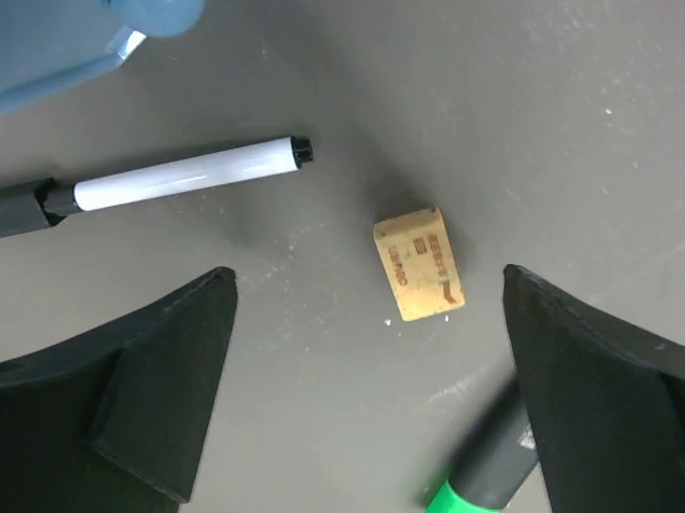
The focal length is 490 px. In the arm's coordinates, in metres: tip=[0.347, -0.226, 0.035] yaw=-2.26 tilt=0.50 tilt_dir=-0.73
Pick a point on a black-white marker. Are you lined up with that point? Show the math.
Black-white marker: pixel (29, 207)
Going straight down, the gripper lands at: (366, 255)
Gap right in the picture ≈ -0.100 m
Gap up in the picture ≈ 0.024 m
Picture right, in the arm's axes = (cos(yaw), sin(yaw)) = (cos(-2.26), sin(-2.26)) = (-0.636, -0.772)
Picture up, in the arm's axes = (-sin(yaw), cos(yaw)) = (0.772, -0.636)
Move = gap right * picture right + gap up * picture up = -0.100 * (-0.636, -0.772) + 0.024 * (0.772, -0.636) = (0.082, 0.062) m
New position = tip + move = (0.347, -0.226) + (0.082, 0.062) = (0.429, -0.164) m
Distance to move = sqrt(0.082^2 + 0.062^2) = 0.103 m
Lined up (within 0.02 m)? 0.103 >= 0.02, so no
